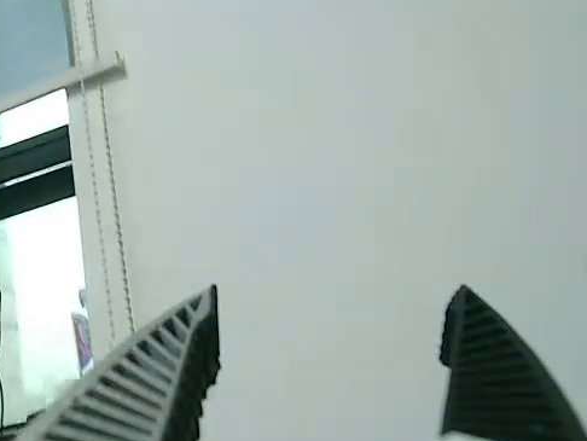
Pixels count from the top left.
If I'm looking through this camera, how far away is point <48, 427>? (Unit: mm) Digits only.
83
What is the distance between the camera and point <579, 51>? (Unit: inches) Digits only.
23.3
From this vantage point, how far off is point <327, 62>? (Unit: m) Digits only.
0.677
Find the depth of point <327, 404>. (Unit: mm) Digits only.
611
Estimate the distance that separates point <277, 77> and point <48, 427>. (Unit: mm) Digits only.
649
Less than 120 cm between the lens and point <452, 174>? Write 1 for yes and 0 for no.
1
